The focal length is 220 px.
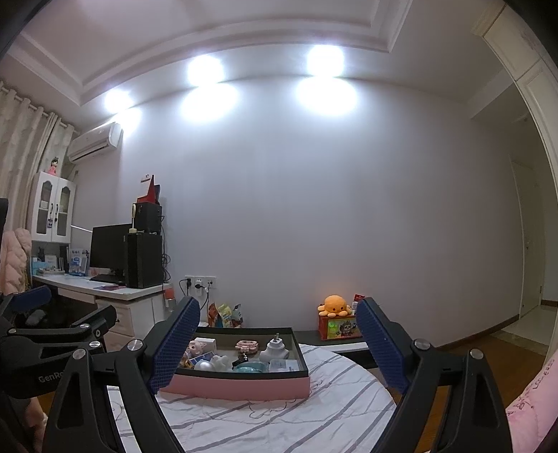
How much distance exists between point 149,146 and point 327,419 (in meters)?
1.75

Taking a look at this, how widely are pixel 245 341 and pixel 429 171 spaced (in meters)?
1.60

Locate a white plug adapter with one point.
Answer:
[275,348]

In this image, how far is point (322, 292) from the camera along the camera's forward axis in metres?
1.22

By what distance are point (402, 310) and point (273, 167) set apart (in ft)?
3.99

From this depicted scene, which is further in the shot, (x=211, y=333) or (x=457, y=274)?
(x=457, y=274)

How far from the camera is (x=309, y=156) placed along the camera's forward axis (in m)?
1.32

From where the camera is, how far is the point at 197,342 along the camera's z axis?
0.35 meters

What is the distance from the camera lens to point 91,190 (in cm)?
132.2

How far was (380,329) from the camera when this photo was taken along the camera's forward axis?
7.7 centimetres

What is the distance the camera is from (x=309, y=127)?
1340mm

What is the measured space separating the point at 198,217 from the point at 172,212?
184 millimetres

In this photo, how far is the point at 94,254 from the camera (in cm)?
113.4

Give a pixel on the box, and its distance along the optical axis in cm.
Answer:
[237,387], 23.1 cm

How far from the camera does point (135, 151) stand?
1.35m

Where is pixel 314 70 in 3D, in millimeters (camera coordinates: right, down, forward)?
(263, -1168, 1330)

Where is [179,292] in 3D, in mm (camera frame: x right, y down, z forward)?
(-608, 398, 1212)

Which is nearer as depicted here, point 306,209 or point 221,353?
point 221,353
